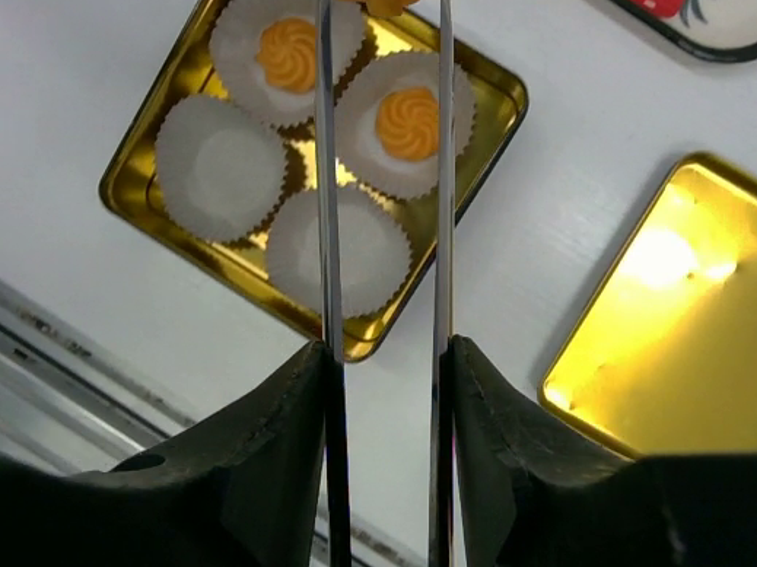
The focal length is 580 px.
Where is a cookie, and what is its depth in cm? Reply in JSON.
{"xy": [289, 53], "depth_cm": 32.1}
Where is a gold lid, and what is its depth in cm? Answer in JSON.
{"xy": [715, 317], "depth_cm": 33.4}
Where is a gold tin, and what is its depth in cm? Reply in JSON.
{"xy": [132, 193], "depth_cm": 31.3}
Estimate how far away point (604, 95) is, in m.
0.326
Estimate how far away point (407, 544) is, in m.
0.368
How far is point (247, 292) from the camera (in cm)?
31.3
